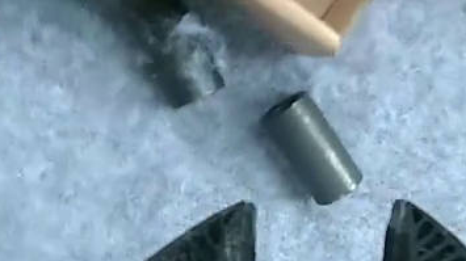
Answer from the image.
For the darker sleeve at x=183, y=67 to get to the grey sleeve at x=311, y=147, it must be dragged across the image to the right.
Vertical direction in the photo, the darker sleeve at x=183, y=67 to the grey sleeve at x=311, y=147: down.
